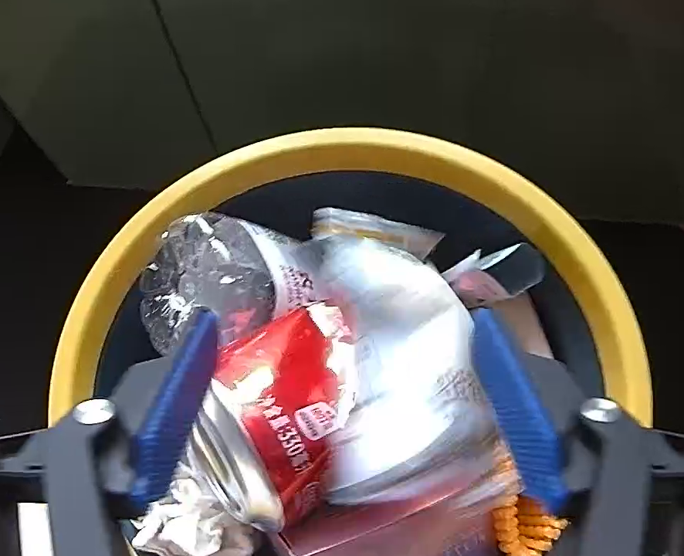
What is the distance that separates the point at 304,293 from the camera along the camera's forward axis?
0.623 ft

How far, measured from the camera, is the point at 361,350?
15.5 cm

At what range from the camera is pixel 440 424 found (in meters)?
0.133

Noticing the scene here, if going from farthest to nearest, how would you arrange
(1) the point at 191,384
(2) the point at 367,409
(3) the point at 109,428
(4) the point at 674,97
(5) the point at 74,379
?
(4) the point at 674,97 → (5) the point at 74,379 → (2) the point at 367,409 → (1) the point at 191,384 → (3) the point at 109,428

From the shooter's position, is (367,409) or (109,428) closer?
(109,428)

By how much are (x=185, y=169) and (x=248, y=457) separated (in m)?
0.762

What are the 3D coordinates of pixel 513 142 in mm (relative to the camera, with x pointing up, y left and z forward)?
(191, -250, 640)

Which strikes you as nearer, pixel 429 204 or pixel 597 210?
pixel 429 204

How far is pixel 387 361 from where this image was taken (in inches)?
5.83

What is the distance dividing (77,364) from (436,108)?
0.545 m

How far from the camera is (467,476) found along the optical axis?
0.150 meters

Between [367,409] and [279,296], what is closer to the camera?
[367,409]

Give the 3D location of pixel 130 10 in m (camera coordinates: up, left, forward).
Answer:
(0.312, 0.259, 0.464)

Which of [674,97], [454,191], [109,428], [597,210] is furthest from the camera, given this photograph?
[597,210]

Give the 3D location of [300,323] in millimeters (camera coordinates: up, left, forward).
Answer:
(-16, 14, 164)

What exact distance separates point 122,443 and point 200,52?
0.567m

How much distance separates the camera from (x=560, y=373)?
92mm

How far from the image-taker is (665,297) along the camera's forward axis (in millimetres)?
809

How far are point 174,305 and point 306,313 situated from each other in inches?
2.14

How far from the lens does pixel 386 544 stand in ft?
0.481

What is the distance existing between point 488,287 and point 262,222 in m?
0.106

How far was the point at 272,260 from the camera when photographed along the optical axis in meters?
0.190

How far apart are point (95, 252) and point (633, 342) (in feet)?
3.180
